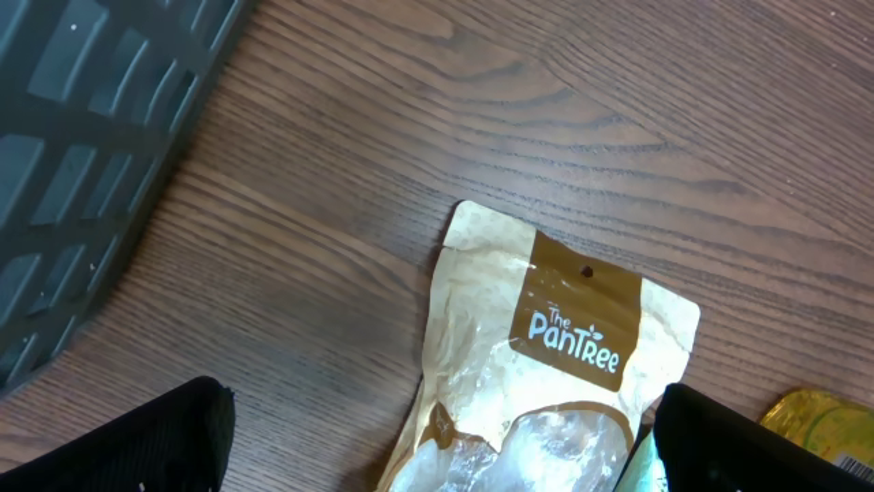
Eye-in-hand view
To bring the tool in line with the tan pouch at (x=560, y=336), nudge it right.
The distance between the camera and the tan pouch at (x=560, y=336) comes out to 8.5 inches.
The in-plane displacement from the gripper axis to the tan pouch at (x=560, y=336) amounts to 2.4 inches right and 2.4 inches down.
